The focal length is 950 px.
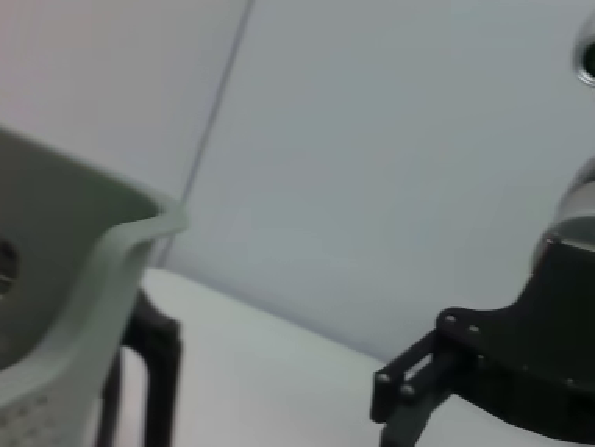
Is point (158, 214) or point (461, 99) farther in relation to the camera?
point (461, 99)

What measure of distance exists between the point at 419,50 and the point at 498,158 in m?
0.127

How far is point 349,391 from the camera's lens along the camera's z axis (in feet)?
2.623

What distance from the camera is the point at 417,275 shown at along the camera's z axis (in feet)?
2.962

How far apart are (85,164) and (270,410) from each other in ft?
1.279

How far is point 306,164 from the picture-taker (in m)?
0.934

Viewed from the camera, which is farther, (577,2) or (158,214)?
(577,2)

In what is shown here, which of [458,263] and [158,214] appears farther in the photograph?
[458,263]

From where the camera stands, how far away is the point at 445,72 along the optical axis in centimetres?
88.4

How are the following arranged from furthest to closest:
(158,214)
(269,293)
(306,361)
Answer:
(269,293)
(306,361)
(158,214)

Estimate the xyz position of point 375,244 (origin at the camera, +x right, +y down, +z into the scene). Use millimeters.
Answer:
(75, 20, 915)

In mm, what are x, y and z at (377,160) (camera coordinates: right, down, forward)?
(76, -61, 910)

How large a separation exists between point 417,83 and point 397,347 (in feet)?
0.832

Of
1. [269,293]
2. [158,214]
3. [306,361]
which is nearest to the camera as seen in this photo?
[158,214]

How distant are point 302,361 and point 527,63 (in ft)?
1.109

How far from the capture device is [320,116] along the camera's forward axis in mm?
926

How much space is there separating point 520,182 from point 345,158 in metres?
0.169

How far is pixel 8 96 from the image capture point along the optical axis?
2.110 ft

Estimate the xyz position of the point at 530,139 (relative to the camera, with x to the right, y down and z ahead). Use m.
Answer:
(0.213, -0.077, 0.862)

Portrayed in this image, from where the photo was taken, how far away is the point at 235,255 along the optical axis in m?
0.963

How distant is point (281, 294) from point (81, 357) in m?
0.659

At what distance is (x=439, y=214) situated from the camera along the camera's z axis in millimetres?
893

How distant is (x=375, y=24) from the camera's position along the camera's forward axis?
0.904 meters
